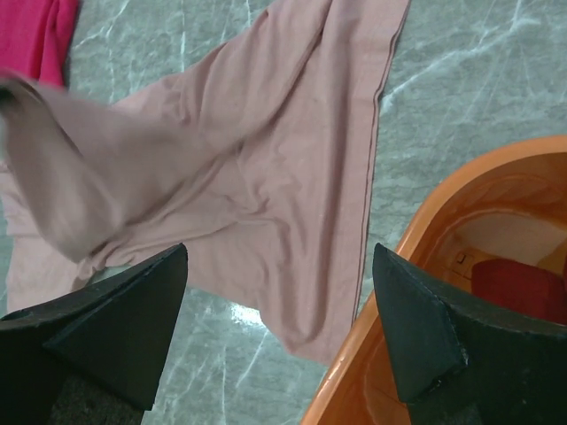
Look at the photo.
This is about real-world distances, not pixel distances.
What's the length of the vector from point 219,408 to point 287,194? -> Somewhere around 0.260 m.
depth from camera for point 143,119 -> 0.475 m or so.
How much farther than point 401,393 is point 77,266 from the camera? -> Point 77,266 is farther by 0.388 m.
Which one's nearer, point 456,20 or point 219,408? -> Closer: point 456,20
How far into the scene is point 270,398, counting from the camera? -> About 0.380 m.
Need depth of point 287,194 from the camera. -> About 0.391 m.
